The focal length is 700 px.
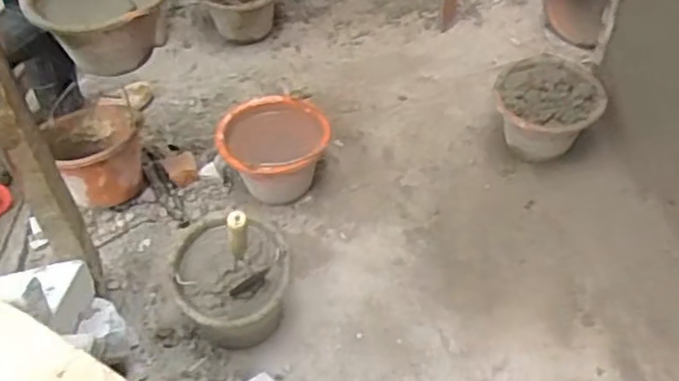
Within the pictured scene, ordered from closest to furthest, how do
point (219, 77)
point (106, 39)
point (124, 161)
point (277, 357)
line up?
point (106, 39), point (277, 357), point (124, 161), point (219, 77)

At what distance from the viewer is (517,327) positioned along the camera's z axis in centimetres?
141.1

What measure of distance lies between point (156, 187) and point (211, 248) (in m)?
0.392

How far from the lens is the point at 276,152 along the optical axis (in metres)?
1.526

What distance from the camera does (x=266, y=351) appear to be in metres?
1.401

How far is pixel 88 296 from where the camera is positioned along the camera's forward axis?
135.1cm

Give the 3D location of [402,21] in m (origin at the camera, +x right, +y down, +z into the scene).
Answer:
(0.196, -0.527, 2.177)

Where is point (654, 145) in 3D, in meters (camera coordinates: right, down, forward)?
(0.746, -0.107, 1.657)

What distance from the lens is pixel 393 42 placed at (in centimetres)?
210.9

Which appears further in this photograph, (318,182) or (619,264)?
(318,182)

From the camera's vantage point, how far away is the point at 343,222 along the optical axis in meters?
1.664

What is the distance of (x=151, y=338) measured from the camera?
1.413 metres

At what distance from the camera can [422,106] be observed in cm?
188.3

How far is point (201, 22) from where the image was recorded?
2303 millimetres

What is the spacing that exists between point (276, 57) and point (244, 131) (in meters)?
0.560

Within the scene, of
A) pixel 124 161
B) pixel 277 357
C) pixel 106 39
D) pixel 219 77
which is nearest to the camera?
pixel 106 39

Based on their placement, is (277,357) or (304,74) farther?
(304,74)

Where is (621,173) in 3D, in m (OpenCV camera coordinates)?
(0.672, -0.040, 1.667)

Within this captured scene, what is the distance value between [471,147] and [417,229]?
0.287 m

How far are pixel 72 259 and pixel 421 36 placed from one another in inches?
48.14

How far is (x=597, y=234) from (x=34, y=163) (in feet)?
3.858

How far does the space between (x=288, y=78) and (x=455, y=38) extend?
0.526 metres

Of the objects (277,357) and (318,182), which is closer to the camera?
(277,357)
